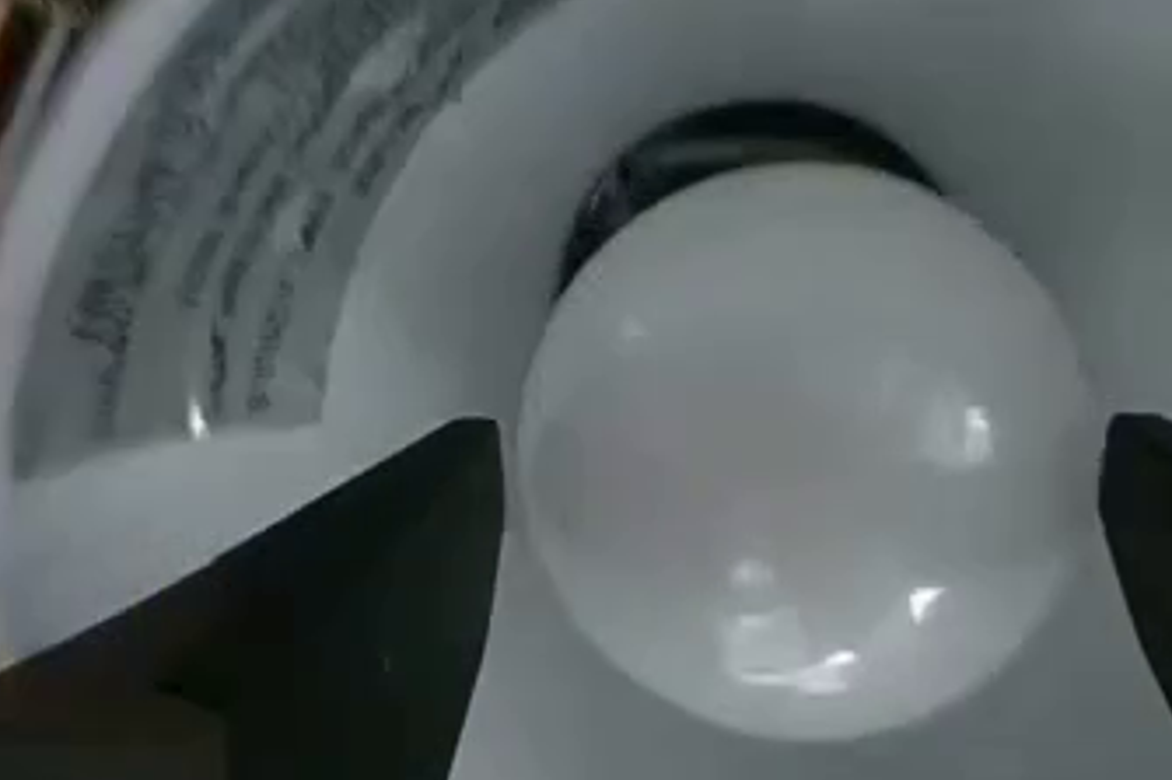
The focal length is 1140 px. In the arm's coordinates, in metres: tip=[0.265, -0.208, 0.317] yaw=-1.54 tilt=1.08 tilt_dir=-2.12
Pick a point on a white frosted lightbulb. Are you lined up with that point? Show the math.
White frosted lightbulb: pixel (788, 424)
Spot straight below the gripper: (815, 460)
Gap right in the image ≈ -0.001 m
Gap up in the image ≈ 0.004 m
Image right, in the arm's axes = (cos(yaw), sin(yaw)) = (cos(-1.54), sin(-1.54)) = (0.031, -1.000)
Image up, in the arm's axes = (-sin(yaw), cos(yaw)) = (1.000, 0.031)
Move = gap right × image right + gap up × image up = -0.001 × (0.031, -1.000) + 0.004 × (1.000, 0.031) = (0.004, 0.001) m
New position = tip + move = (0.265, -0.208) + (0.004, 0.001) = (0.269, -0.207) m
Length of the move = √(0.004² + 0.001²) = 0.004 m
Lined up (within 0.02 m)? 0.004 < 0.02, so yes
